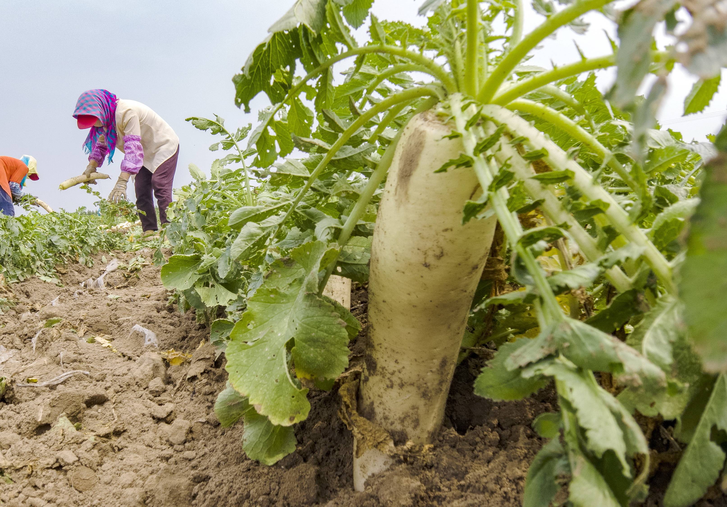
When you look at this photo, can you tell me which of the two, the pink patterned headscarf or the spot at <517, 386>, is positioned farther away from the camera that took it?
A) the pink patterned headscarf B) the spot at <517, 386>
A) the pink patterned headscarf
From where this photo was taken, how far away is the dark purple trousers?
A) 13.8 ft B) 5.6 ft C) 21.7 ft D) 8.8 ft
A) 13.8 ft
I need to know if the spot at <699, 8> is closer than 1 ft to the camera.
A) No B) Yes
A) No
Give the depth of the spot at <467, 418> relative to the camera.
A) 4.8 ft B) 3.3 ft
A) 4.8 ft
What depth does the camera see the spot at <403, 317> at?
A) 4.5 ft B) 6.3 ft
A) 4.5 ft
